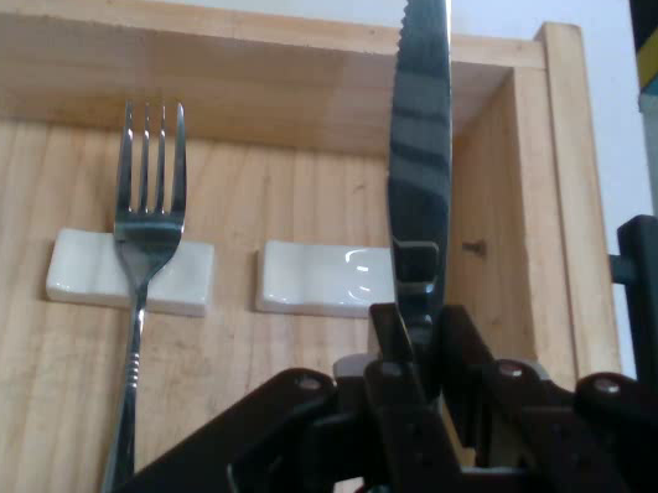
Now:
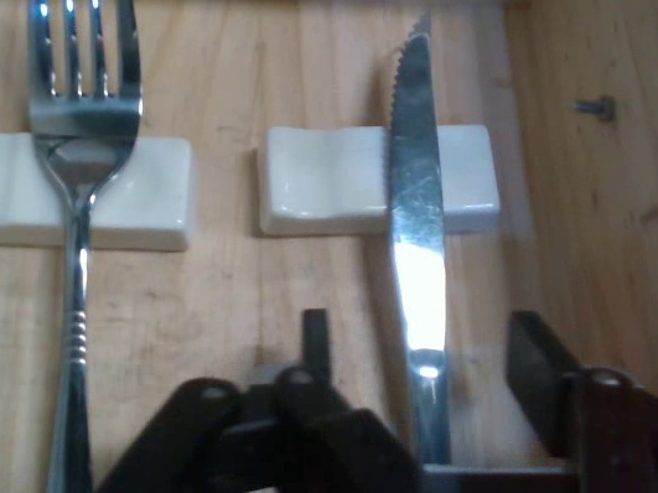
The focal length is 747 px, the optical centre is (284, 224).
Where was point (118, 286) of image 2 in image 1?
[159, 338]
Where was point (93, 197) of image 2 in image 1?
[150, 280]
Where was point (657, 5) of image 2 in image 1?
[508, 192]
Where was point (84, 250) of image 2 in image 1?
[142, 313]
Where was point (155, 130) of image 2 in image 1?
[191, 234]
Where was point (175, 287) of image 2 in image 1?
[195, 341]
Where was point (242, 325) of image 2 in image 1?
[237, 370]
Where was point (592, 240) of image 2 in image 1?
hidden
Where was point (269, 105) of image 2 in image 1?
[269, 221]
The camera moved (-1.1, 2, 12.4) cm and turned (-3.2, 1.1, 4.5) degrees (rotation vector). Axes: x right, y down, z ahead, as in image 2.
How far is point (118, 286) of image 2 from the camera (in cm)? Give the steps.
Match in image 1: (159, 338)
Lens distortion: small
Corrected for the turn = (159, 338) rotated by (3.2, -1.1, -4.5) degrees = (153, 306)
Parallax in x = 153 - 118 = 35 px
Pixels from centre = 153 - 284 = -131 px
Depth = (focal length × move right - pixels from centre × move ahead) / parallax = (747 × (-1.1) - (-131) × 12.4) / 35 = (-821.7 - (-1624.4)) / 35 = 802.7 / 35 = 22.9 cm
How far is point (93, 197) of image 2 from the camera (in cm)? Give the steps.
Match in image 1: (150, 280)
Lens distortion: small
Corrected for the turn = (150, 280) rotated by (3.2, -1.1, -4.5) degrees = (139, 249)
Parallax in y = 249 - 197 = 52 px
Pixels from centre = 249 - 224 = 25 px
Depth = (focal length × move down - pixels from centre × move ahead) / parallax = (747 × 2 - 25 × 12.4) / 52 = (1494 - 310) / 52 = 1184 / 52 = 22.8 cm
